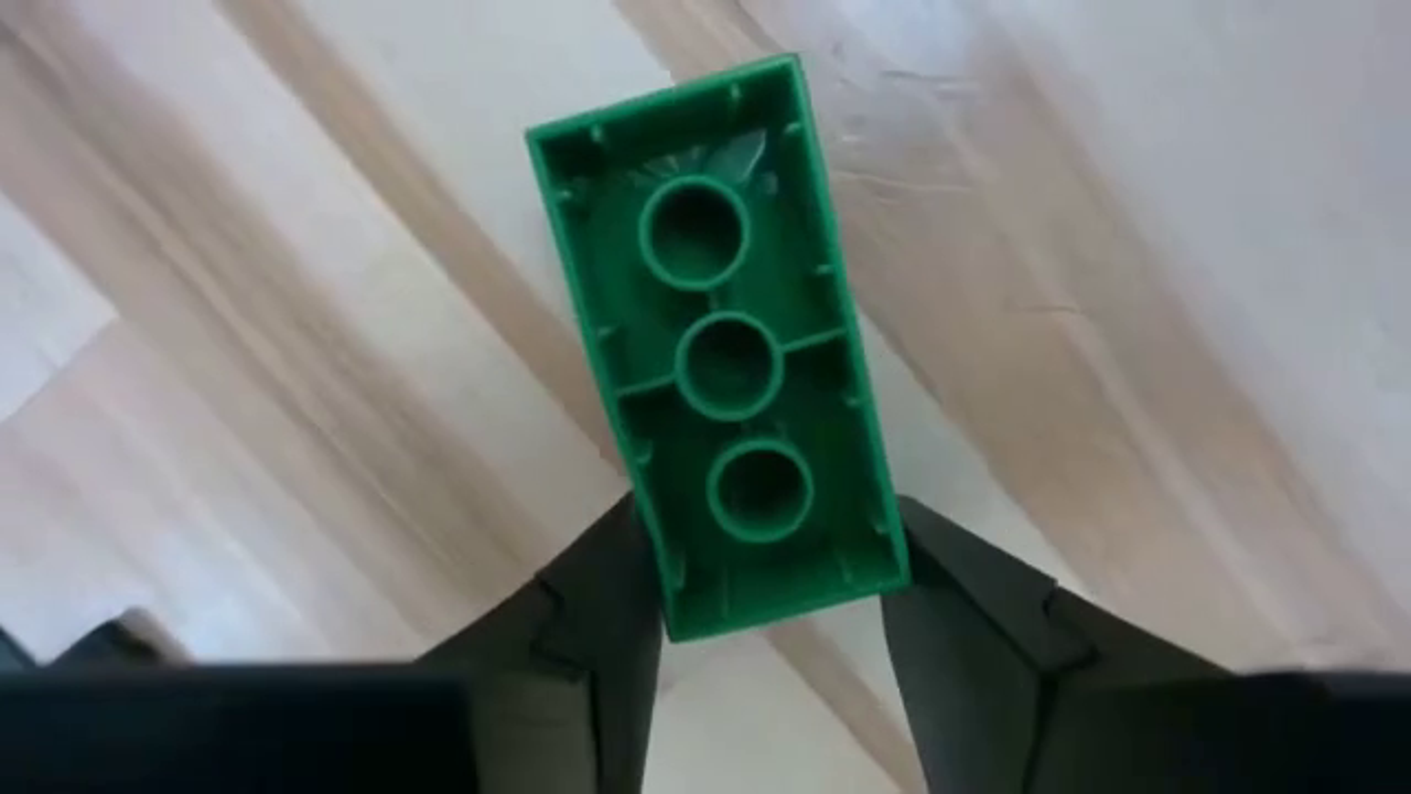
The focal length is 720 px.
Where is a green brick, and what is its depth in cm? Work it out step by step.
Pixel: (684, 184)
Opposite edges: (661, 93), (808, 609)
Size in pixels = √((808 − 661)² + (609 − 93)²) = 537 px
Actual size ≈ 6.4 cm
Depth = focal length × actual size / size in pixels = 720 × 6.4 / 537 = 8.6 cm
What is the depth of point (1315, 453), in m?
0.106
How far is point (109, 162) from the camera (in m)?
0.104
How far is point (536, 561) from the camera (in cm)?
11.3
